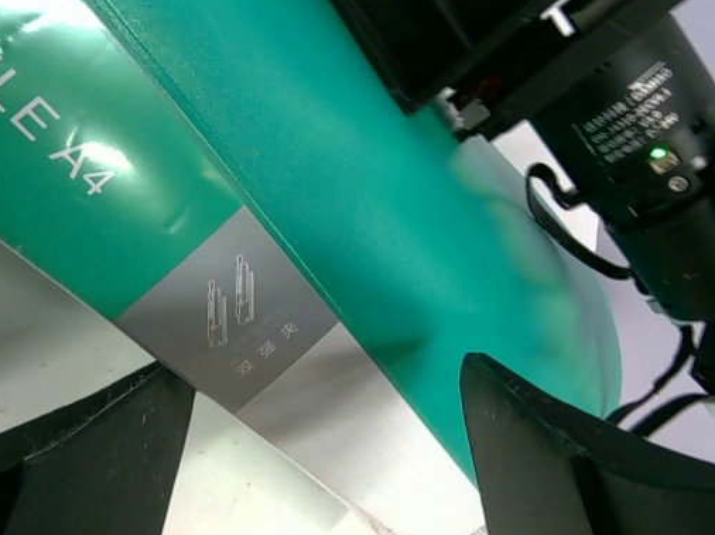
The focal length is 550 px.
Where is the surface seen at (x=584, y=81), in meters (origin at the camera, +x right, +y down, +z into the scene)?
(0.074, -0.061, 0.184)

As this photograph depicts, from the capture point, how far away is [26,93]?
0.09m

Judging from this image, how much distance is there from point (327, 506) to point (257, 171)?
24.0 cm

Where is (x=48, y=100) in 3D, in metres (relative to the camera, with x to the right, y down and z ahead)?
(-0.051, -0.028, 0.091)

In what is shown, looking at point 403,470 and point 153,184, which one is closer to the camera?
point 153,184

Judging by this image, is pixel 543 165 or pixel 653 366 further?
pixel 653 366

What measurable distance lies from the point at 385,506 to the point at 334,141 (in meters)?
0.11

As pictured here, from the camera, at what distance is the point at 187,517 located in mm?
225

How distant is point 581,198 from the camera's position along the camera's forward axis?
0.21 m

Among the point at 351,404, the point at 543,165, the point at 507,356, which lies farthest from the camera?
the point at 543,165

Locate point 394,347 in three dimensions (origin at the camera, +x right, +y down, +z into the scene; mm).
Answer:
(10, 22, 147)

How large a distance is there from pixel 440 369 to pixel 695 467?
0.09m

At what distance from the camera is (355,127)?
145 millimetres

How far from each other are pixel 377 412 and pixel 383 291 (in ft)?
0.11

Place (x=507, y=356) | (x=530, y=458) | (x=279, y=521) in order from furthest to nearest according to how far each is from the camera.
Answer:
(x=279, y=521) > (x=507, y=356) > (x=530, y=458)

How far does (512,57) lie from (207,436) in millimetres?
187

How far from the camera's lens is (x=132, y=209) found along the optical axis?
0.10 metres

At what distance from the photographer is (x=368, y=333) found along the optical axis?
0.463 ft

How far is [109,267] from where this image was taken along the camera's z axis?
0.10m

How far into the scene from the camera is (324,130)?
0.451ft

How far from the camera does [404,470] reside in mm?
165

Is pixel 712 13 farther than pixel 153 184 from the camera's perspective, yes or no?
Yes

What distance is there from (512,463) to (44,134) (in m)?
0.10
